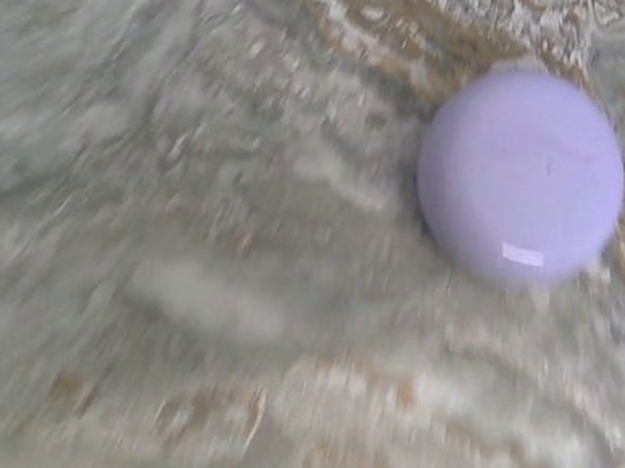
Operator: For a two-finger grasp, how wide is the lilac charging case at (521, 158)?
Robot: 4.8cm
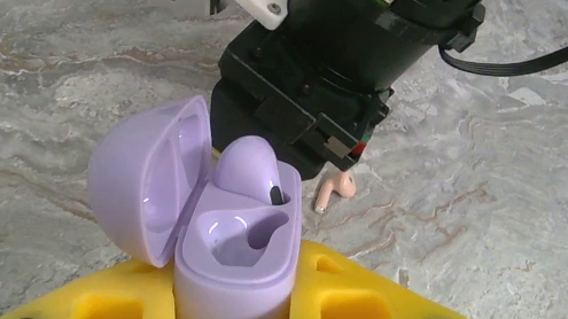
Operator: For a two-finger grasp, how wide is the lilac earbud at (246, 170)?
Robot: 1.3cm
